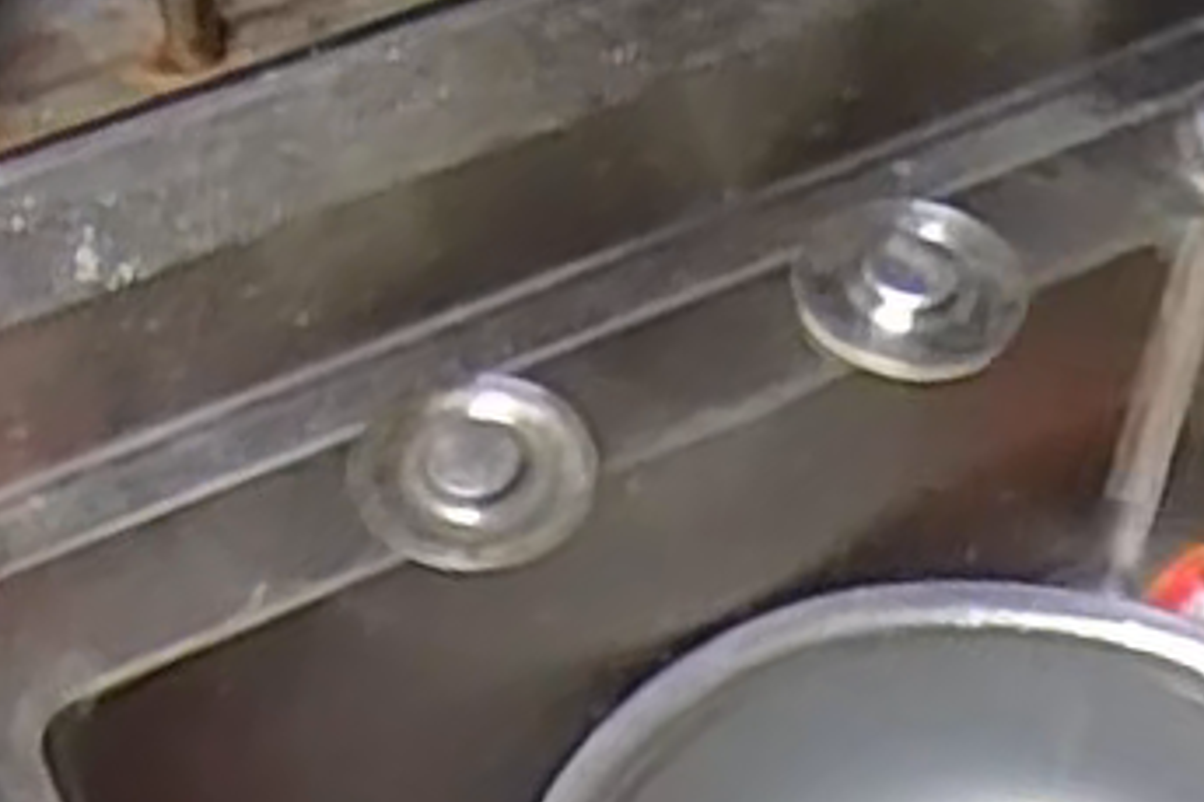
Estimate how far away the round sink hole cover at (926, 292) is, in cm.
82.4
